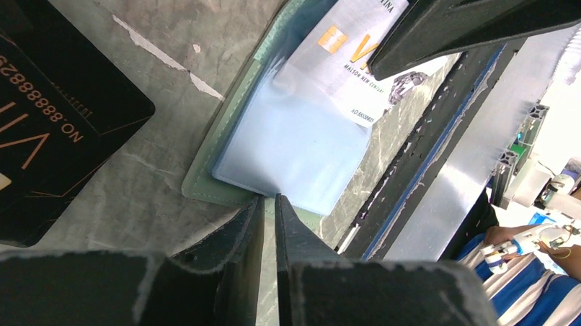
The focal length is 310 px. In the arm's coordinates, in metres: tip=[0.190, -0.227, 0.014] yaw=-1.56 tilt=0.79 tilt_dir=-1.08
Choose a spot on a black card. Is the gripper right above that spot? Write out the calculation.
Black card: pixel (43, 119)
Going straight down, the gripper lands at: (257, 191)
Error right in the picture ≈ -0.072 m
Error up in the picture ≈ 0.063 m
Picture right, in the arm's axes = (cos(yaw), sin(yaw)) = (cos(-1.56), sin(-1.56)) = (0.011, -1.000)
Picture up, in the arm's axes = (-sin(yaw), cos(yaw)) = (1.000, 0.011)
Move = error right × picture right + error up × picture up = -0.072 × (0.011, -1.000) + 0.063 × (1.000, 0.011) = (0.062, 0.073) m
Target = tip + move = (0.190, -0.227) + (0.062, 0.073) = (0.252, -0.154) m
Length of the move = √(0.062² + 0.073²) = 0.096 m
Lined up (within 0.02 m)? 0.096 ≥ 0.02, so no
